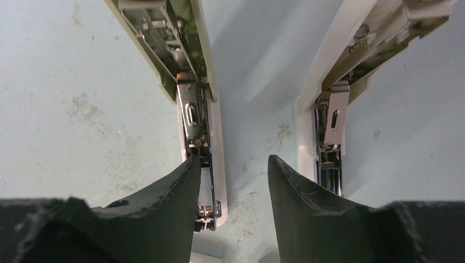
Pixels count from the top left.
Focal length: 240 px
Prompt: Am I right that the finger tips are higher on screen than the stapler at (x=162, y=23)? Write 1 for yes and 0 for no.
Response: 0

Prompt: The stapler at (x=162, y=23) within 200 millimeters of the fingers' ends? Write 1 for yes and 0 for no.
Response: 1

